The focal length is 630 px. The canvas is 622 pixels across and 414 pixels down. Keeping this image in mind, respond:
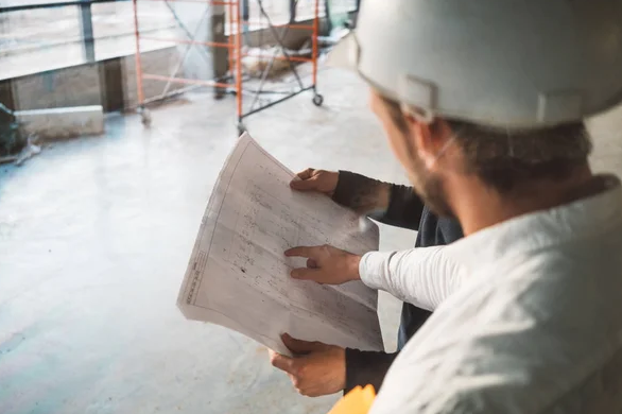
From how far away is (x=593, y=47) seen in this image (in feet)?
1.66

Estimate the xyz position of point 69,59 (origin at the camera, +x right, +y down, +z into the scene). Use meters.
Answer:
(-1.71, -1.04, 4.47)

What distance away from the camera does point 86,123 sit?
4.14 m

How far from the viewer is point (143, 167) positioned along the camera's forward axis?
3.55 m

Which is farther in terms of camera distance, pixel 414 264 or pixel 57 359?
pixel 57 359

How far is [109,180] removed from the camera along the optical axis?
3326 mm

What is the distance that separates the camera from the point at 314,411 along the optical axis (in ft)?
5.77

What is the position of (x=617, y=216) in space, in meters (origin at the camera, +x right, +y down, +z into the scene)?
(0.25, 0.01, 0.52)

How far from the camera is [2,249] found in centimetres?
256

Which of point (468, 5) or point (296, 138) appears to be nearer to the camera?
point (468, 5)

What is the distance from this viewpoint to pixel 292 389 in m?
1.84

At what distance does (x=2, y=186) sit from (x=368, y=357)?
9.36 ft

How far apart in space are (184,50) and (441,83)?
17.3 ft

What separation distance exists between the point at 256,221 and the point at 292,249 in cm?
7

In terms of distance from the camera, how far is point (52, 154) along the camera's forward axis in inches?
145

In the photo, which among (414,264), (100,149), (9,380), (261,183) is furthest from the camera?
(100,149)

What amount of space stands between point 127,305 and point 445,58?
6.26ft

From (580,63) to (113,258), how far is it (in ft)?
7.45

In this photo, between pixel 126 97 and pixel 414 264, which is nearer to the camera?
pixel 414 264

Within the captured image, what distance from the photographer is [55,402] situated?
1751 mm

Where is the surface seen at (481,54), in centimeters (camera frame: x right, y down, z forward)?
(14, -12, 50)

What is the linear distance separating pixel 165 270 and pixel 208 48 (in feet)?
11.8

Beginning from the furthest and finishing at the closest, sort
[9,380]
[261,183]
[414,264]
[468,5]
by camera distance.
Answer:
[9,380], [261,183], [414,264], [468,5]
